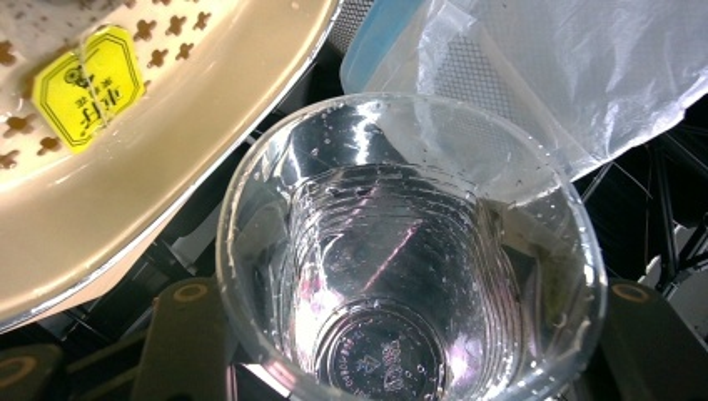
How far apart are the surface at 600,62 and the surface at 45,62 in real space, point to point?
A. 13.2cm
B. 28.3cm
C. 6.1cm

B.

How much is the distance from the surface at 561,15 to the surface at 162,84?
A. 15.0cm
B. 27.2cm
C. 8.2cm

B.

distance camera the surface at 561,15
A. 11.6cm
B. 17.4cm
C. 7.7cm
D. 5.1cm

B.

Of the surface at 162,84 and the surface at 540,74, which lies nearer to the camera?
A. the surface at 162,84
B. the surface at 540,74

B.

